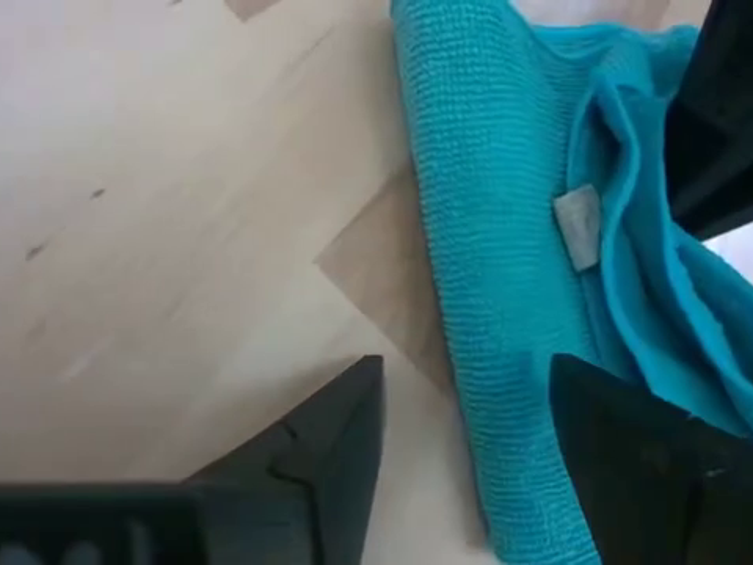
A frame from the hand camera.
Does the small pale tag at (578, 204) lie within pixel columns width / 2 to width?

yes

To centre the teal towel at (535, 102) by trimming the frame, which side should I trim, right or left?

left

